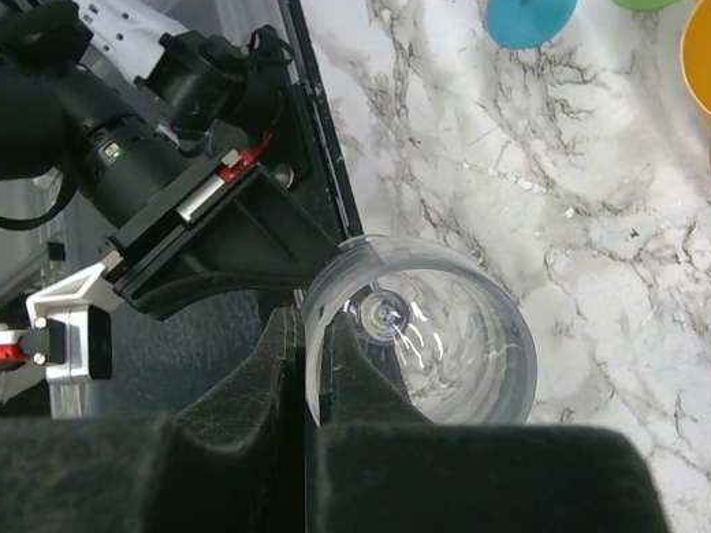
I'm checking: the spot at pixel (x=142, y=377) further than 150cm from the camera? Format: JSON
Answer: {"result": false}
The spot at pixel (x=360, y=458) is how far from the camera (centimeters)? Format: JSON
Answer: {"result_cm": 3.2}
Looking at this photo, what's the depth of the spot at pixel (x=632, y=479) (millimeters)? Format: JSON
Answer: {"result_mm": 32}
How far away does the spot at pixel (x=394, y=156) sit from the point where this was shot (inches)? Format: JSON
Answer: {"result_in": 19.6}
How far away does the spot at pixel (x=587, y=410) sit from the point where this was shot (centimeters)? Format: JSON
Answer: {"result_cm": 38.5}
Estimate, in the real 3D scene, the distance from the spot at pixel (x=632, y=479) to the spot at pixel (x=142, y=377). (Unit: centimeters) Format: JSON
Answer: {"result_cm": 72.9}
